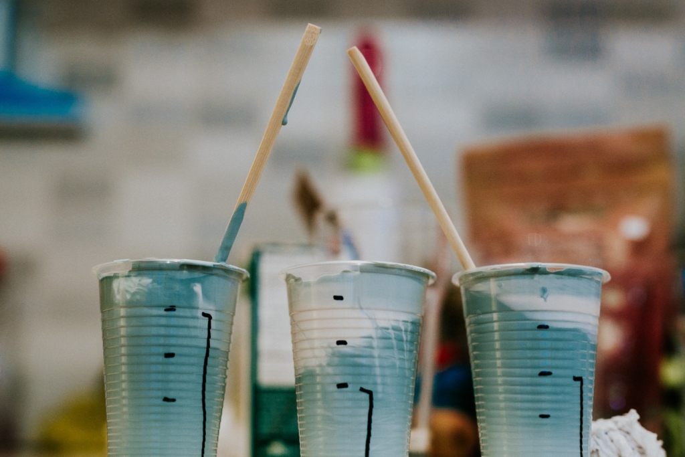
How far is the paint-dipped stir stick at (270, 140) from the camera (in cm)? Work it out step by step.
Edges: (316, 25), (220, 262)
Actual size ≈ 11.6 cm
Size in pixels = sqrt((316 - 220)^2 + (262 - 25)^2) = 256 px
Focal length ≈ 1760 px
Distance = focal length * actual size / size in pixels = 1760 * 11.6 / 256 = 79.8 cm
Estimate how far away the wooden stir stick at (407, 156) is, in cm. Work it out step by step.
Edges: (351, 47), (470, 269)
Actual size ≈ 11.6 cm
Size in pixels = sqrt((470 - 351)^2 + (269 - 47)^2) = 252 px
Distance = focal length * actual size / size in pixels = 1760 * 11.6 / 252 = 81.0 cm
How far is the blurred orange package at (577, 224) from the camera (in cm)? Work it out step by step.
Edges: (596, 132), (596, 417)
Actual size ≈ 17.3 cm
Size in pixels = 417 - 132 = 285 px
Distance = focal length * actual size / size in pixels = 1760 * 17.3 / 285 = 106.8 cm
